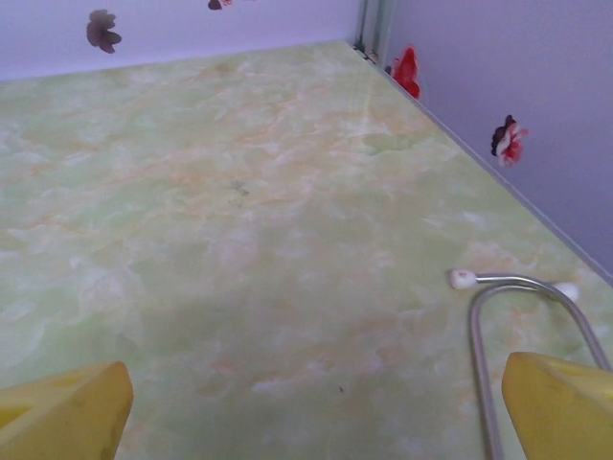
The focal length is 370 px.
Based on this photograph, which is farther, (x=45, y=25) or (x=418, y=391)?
(x=45, y=25)

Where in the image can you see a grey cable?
(477,335)

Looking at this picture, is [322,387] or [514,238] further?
[514,238]

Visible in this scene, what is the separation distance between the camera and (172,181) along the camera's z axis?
268 millimetres

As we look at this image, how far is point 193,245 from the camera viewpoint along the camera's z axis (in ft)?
0.750

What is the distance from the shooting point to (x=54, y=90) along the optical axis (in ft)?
1.135

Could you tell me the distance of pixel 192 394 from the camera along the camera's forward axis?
17.0cm

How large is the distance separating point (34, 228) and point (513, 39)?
15.50 inches

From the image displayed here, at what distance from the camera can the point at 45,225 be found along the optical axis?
234mm

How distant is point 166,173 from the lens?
0.272m

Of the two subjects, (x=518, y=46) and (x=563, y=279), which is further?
(x=518, y=46)

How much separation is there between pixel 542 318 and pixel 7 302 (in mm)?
290

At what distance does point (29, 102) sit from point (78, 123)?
0.210ft

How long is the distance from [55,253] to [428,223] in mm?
234

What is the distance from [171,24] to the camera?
1.338ft

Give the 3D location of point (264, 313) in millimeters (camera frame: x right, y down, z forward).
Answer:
(-24, 44, 199)

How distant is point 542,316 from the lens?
204mm

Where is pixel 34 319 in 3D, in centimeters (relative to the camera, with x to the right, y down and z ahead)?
(-14.3, 4.6, 19.1)
